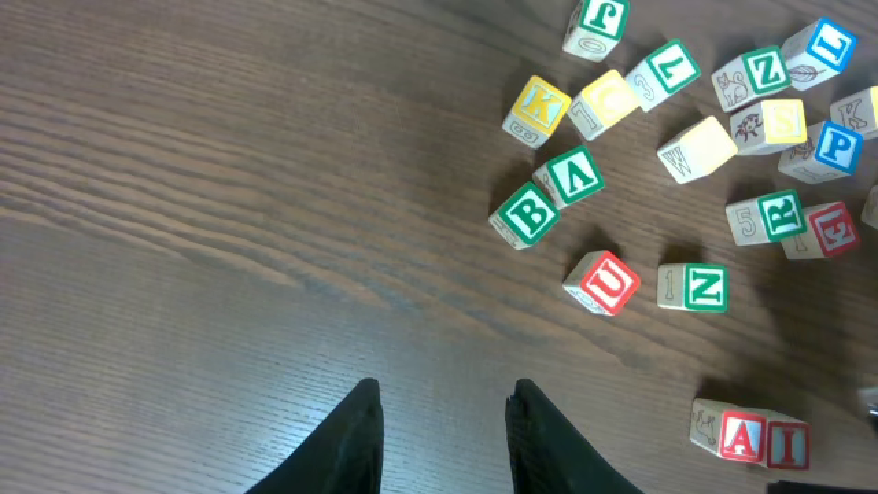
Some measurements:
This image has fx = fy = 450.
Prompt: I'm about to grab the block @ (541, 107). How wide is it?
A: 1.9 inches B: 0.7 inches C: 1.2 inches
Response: C

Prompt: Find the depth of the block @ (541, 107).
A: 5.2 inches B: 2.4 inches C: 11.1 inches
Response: C

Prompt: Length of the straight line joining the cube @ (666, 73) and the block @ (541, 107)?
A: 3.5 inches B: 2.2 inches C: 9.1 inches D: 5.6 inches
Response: A

